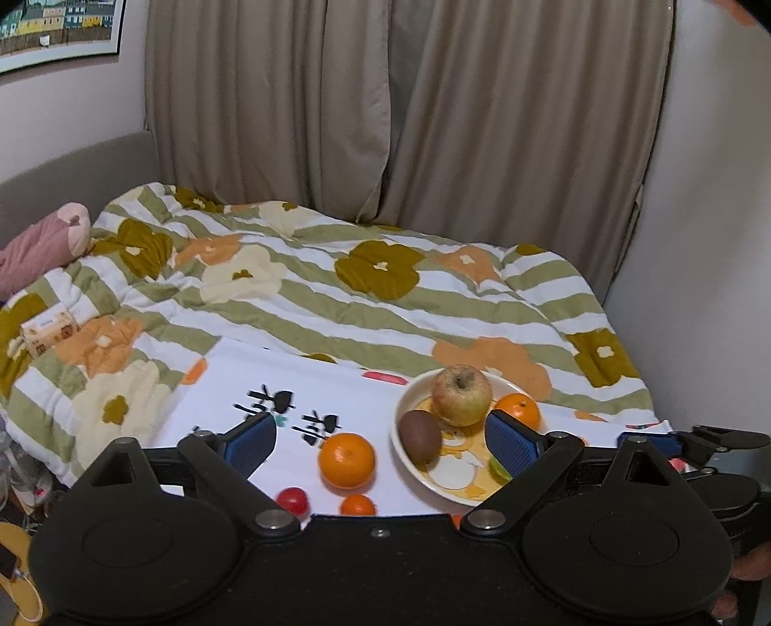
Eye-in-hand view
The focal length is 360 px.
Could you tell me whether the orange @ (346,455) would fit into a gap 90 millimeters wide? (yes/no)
Yes.

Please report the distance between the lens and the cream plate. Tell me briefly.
About 368 millimeters.

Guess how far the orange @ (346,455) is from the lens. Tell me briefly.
332 millimeters or so.

